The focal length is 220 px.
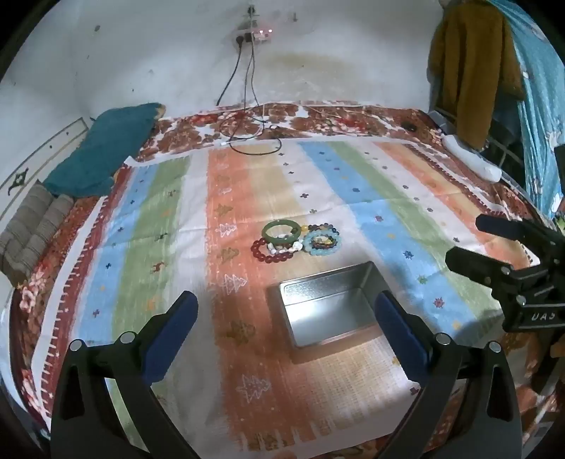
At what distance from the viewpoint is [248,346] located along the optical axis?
0.257 m

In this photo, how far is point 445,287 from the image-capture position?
0.322 m

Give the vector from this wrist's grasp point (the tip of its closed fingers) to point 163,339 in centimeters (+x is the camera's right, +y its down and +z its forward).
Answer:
(-5.0, 0.9, -5.9)

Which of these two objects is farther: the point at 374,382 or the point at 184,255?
the point at 184,255

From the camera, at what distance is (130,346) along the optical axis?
5.8cm

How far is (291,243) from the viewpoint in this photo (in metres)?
0.402

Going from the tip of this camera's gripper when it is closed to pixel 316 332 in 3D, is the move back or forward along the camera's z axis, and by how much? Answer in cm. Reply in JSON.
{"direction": "forward", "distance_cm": 14.5}

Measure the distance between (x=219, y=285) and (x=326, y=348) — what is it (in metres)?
0.188

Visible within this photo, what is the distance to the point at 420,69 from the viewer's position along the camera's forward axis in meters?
0.872

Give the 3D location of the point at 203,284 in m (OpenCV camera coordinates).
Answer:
(-0.133, 0.082, 0.323)

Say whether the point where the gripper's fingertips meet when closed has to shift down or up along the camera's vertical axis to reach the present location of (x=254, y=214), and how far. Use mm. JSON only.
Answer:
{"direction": "up", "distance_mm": 75}

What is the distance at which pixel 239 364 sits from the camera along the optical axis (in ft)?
0.775

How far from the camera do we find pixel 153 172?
59.3 centimetres

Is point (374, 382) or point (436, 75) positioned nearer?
point (374, 382)

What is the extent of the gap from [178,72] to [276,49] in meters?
0.479

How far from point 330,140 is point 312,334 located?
73.0 cm

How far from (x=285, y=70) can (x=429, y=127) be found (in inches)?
33.47

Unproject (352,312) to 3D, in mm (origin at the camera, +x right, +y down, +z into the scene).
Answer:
(98, 117, 295)

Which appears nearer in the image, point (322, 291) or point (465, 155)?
point (322, 291)

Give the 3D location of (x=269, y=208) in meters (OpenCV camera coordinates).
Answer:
(-0.038, -0.055, 0.476)

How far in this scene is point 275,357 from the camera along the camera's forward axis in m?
0.248

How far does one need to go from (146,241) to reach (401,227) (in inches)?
21.91

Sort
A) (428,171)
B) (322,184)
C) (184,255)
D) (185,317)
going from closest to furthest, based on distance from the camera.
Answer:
(185,317) → (184,255) → (322,184) → (428,171)

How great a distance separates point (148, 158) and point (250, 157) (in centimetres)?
41.8

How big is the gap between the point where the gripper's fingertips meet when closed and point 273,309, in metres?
0.188

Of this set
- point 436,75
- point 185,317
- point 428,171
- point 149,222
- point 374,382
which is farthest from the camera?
point 436,75

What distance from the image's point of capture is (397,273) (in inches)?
13.76
